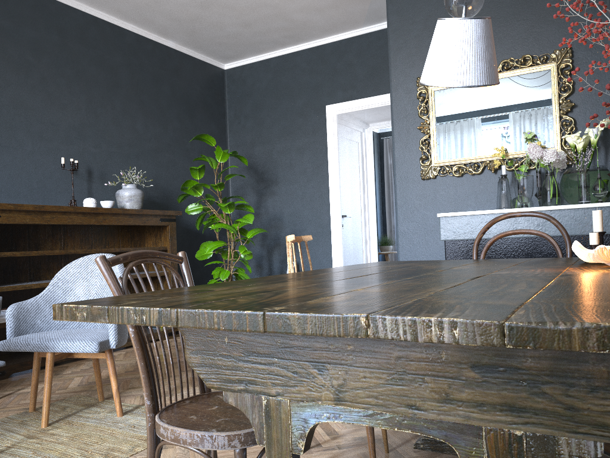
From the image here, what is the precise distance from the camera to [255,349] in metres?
0.97

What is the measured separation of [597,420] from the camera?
2.26 feet

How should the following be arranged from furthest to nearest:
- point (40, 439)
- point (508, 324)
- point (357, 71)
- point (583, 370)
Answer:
point (357, 71)
point (40, 439)
point (583, 370)
point (508, 324)

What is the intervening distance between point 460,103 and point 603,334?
11.6 ft

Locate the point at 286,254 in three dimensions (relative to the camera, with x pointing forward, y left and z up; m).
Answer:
(5.95, 0.21, -0.19)

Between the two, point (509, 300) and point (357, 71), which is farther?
point (357, 71)

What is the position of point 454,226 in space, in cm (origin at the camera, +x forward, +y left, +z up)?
(326, -92, 7)

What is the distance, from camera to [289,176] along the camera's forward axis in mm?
5912

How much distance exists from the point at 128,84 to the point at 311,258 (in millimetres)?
2553

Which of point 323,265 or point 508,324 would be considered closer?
point 508,324

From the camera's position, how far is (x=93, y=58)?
15.5 feet

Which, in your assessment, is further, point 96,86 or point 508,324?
point 96,86

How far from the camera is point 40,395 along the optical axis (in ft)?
10.1

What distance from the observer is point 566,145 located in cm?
345

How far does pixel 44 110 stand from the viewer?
14.1 ft

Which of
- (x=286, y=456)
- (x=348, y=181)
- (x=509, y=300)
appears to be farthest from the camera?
(x=348, y=181)

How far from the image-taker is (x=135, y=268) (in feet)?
4.82

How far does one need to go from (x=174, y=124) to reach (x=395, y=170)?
264cm

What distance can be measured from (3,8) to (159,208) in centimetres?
213

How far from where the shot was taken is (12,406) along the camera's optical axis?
9.43ft

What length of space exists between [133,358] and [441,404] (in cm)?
363

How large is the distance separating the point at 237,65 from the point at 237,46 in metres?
0.48

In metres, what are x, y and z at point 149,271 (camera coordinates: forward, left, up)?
(5.08, 1.49, -0.32)
